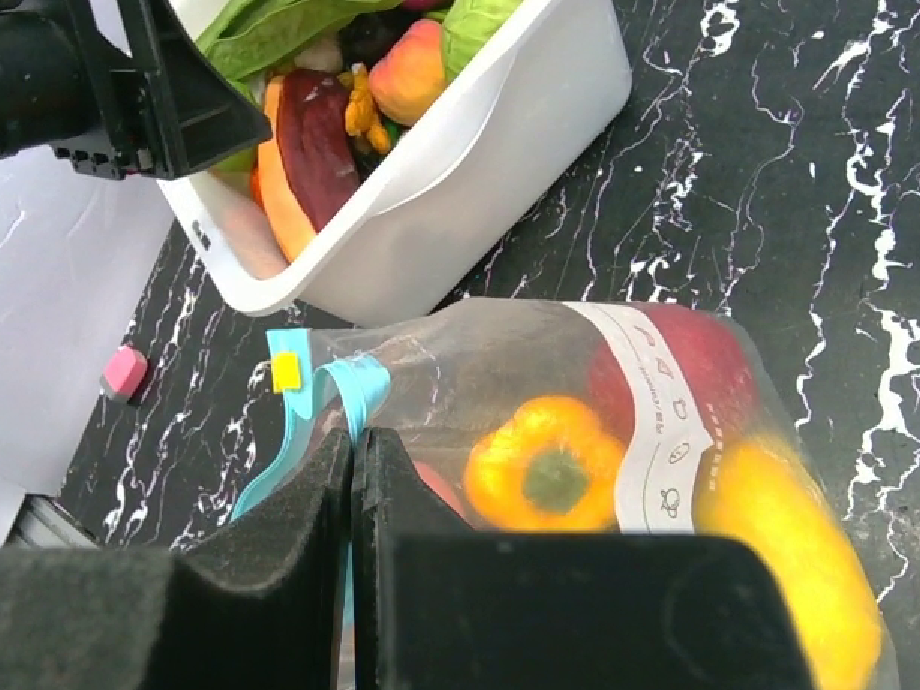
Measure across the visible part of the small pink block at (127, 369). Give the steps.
Real span ≈ 6.0 cm
Edge pixels: (109, 399), (139, 350)
Span in the image = √((139 − 109)² + (399 − 350)²) = 57 px
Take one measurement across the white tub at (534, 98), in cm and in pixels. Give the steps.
Real span ≈ 30.5 cm
Edge pixels: (218, 286), (630, 79)
Span in the image = √((630 − 218)² + (286 − 79)²) = 461 px
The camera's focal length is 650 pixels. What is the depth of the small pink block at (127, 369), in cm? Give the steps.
Distance = focal length × real span ÷ span in the image = 650 × 6.0 ÷ 57 = 68.4 cm
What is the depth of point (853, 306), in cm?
33.8
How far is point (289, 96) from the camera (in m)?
0.55
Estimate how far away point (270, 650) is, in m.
0.05
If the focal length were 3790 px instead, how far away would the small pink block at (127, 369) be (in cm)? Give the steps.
Distance = focal length × real span ÷ span in the image = 3790 × 6.0 ÷ 57 = 398.9 cm
